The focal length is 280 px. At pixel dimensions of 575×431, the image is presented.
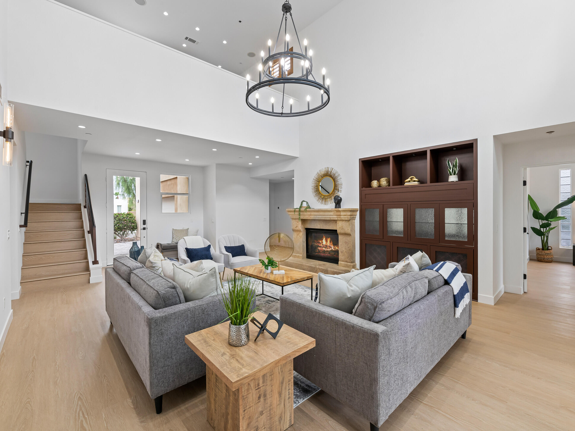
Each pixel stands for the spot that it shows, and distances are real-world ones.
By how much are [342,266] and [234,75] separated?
13.2 feet

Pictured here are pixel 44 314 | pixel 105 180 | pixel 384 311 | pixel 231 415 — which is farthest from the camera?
pixel 105 180

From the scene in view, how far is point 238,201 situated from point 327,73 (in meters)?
3.81

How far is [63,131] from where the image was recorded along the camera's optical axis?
4.18 m

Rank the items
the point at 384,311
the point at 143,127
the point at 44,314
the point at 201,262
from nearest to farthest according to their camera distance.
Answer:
1. the point at 384,311
2. the point at 201,262
3. the point at 44,314
4. the point at 143,127

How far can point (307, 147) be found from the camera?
6.24 metres

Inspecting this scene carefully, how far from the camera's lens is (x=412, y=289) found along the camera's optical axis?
1.94m

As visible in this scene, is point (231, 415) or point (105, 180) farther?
point (105, 180)

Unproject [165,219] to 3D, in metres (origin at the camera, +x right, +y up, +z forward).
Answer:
(-3.11, -0.10, 7.03)

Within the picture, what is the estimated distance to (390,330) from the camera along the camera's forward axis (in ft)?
5.15

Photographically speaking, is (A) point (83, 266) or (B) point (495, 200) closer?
(B) point (495, 200)

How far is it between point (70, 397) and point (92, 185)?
533 cm

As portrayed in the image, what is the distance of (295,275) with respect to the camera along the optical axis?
11.8 ft

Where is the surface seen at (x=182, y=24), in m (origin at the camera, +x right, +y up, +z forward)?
(-2.23, 4.04, 5.87)

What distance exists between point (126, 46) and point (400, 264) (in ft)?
14.4

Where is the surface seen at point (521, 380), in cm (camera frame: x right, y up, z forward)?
(174, -123, 217)

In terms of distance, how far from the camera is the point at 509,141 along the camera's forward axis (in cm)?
421

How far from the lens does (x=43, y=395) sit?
73.9 inches

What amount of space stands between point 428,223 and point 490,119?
1.60 m

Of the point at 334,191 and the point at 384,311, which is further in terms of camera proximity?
the point at 334,191

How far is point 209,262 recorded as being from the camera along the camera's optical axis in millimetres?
4437

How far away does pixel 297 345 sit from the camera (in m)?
1.53

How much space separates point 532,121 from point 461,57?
1.33 metres
